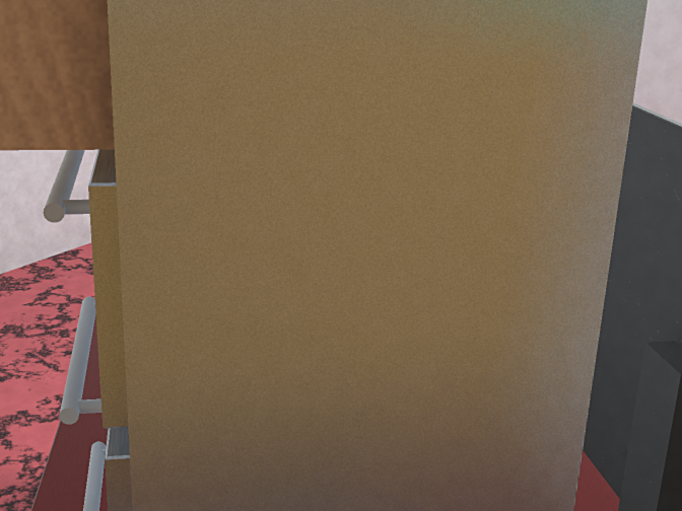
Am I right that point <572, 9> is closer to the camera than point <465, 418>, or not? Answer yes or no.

Yes.

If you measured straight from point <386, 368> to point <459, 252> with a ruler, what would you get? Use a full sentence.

Point <386, 368> and point <459, 252> sit about 2.3 in from each other.

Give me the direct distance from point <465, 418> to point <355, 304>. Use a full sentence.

The segment joining point <465, 418> and point <355, 304> has a length of 3.0 in.

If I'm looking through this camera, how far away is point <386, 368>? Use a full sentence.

The distance from the camera to point <386, 368> is 15.5 in.

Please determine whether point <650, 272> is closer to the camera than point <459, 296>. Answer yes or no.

No.

